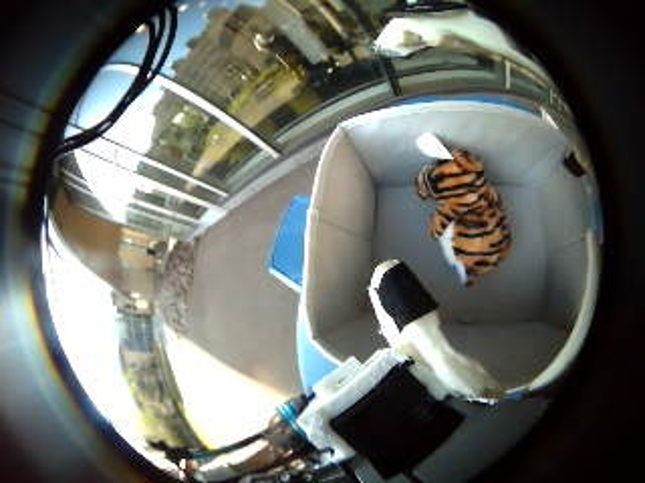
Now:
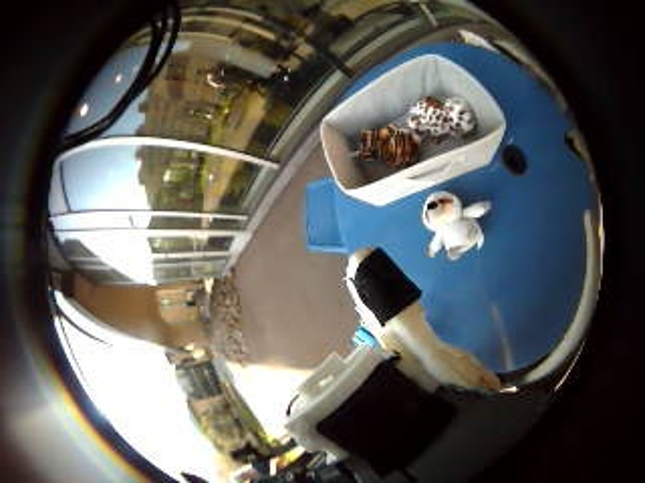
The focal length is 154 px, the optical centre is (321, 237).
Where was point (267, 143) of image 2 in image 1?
[277, 128]
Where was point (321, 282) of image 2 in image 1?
[274, 298]
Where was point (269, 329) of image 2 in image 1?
[210, 315]
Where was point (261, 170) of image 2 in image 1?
[259, 152]
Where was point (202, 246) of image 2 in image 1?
[177, 207]
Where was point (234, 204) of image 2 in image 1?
[222, 176]
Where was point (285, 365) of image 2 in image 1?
[215, 355]
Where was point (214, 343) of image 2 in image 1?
[159, 300]
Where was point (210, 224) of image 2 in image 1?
[191, 189]
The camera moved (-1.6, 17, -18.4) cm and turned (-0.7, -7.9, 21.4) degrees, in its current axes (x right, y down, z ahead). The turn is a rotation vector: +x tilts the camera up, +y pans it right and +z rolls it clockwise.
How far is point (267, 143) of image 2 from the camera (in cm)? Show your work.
Same point in image 1: (277, 128)
Lens distortion: too large to triangulate
Depth by eye ≈ 154.4 cm
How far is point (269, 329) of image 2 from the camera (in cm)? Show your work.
Same point in image 1: (210, 315)
Lens distortion: too large to triangulate
Depth by eye ≈ 242.7 cm
